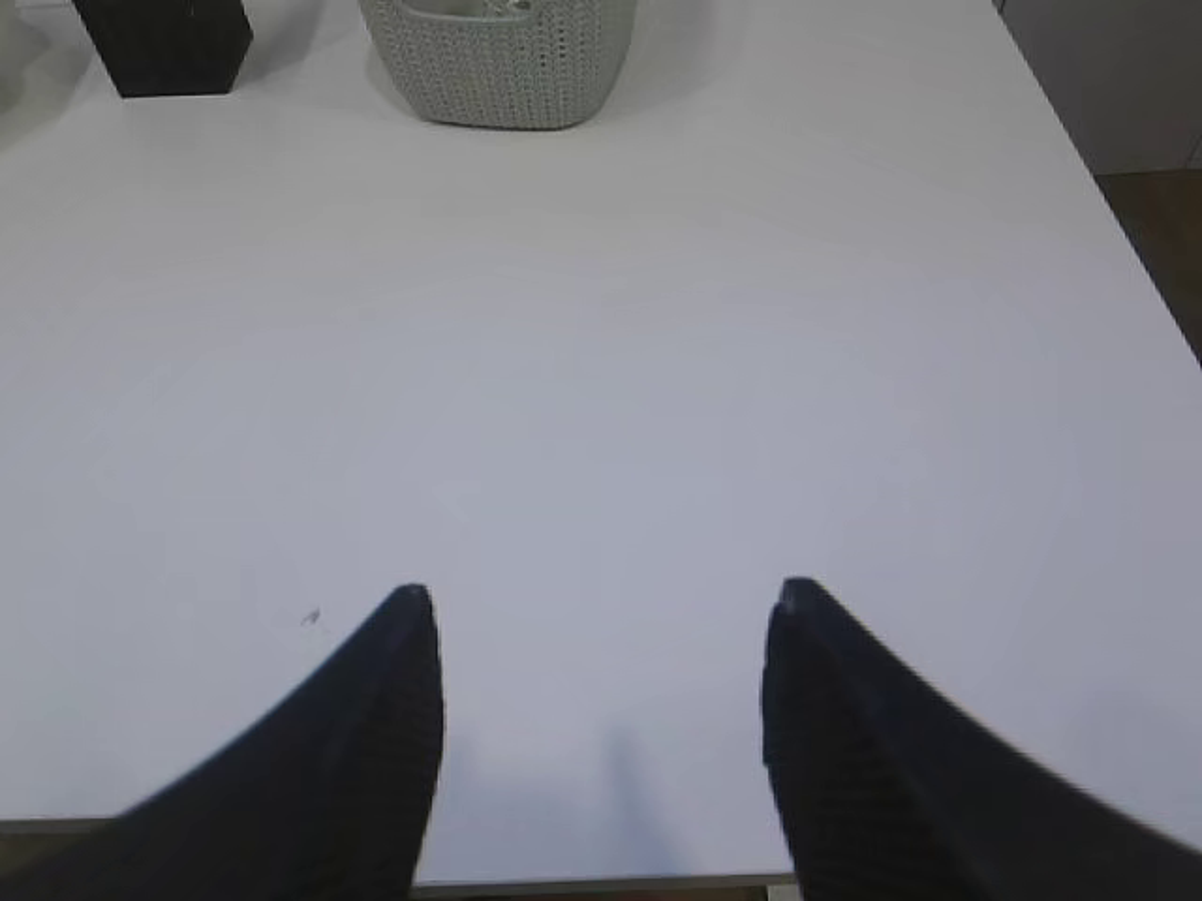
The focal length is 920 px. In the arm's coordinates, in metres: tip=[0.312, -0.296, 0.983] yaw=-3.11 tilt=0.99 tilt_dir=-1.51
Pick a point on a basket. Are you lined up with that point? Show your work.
Basket: pixel (498, 57)
Going straight down, the gripper lands at: (617, 844)
Gap right in the image: about -0.055 m
Gap up in the image: about 0.392 m
Image right, in the arm's axes = (cos(yaw), sin(yaw)) = (cos(-3.11), sin(-3.11)) = (-1.000, -0.032)
Image up, in the arm's axes = (-sin(yaw), cos(yaw)) = (0.032, -1.000)
Move = gap right * image right + gap up * image up = -0.055 * (-1.000, -0.032) + 0.392 * (0.032, -1.000) = (0.068, -0.390) m
Target = tip + move = (0.312, -0.296) + (0.068, -0.390) = (0.380, -0.686) m
Length of the move = sqrt(0.068^2 + (-0.390)^2) = 0.396 m
Lined up (within 0.02 m)? 0.396 >= 0.02, so no
